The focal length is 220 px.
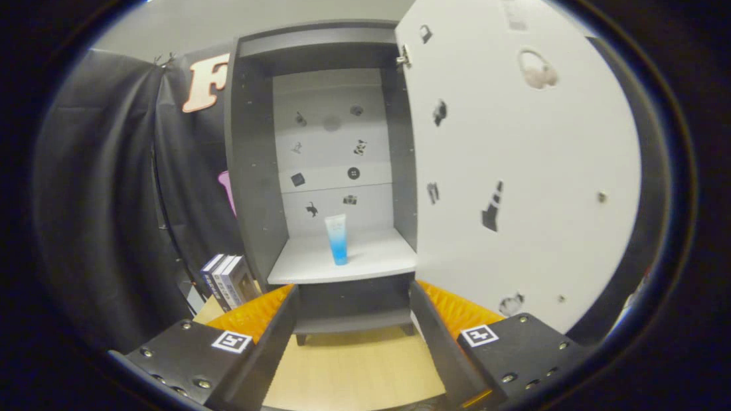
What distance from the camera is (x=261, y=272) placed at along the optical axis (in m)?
0.391

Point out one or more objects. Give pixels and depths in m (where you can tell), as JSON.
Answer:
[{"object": "open cabinet door", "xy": [522, 173]}, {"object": "blue tube", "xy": [336, 238], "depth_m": 0.462}]

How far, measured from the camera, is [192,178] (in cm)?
65.8

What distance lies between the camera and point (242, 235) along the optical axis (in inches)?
13.90

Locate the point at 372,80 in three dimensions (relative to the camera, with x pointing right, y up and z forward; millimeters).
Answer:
(27, 471, 602)

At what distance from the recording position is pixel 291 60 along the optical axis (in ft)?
1.324

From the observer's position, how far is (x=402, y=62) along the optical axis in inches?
13.17

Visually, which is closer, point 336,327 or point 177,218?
point 336,327

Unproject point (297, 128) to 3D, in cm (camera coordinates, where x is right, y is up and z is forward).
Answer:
(-20.5, 27.0, 60.3)

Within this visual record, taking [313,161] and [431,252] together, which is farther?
[313,161]

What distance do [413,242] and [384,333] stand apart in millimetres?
359

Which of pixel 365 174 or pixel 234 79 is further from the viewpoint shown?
pixel 365 174

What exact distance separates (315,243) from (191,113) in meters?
0.775

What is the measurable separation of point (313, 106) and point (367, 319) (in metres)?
0.719

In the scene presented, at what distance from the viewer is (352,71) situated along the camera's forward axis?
1.917ft

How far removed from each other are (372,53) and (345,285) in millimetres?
776

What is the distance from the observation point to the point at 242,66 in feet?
0.986

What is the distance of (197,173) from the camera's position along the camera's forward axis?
659 millimetres
